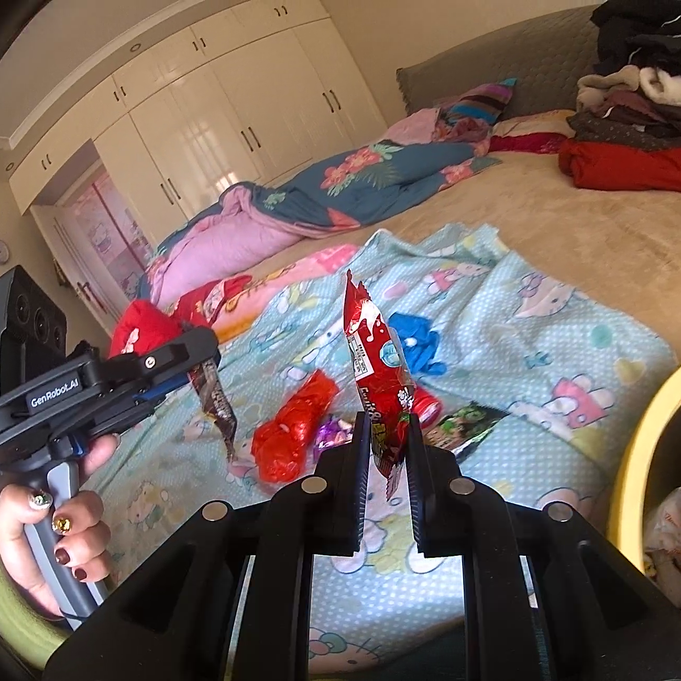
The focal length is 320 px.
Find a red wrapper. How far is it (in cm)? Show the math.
Location: (382, 374)
Edges: (357, 387), (409, 375)
Size in pixels = sqrt((409 - 357)**2 + (387 - 375)**2) = 53 px
Physical size ~ 2.2 cm
Distance from the camera = focal length * physical size / size in pixels = 320 * 2.2 / 53 = 13.3 cm
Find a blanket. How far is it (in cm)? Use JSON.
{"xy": [527, 346], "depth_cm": 28.6}
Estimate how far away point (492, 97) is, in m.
1.108
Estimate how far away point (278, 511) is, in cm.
6.7
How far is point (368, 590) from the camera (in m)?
0.181
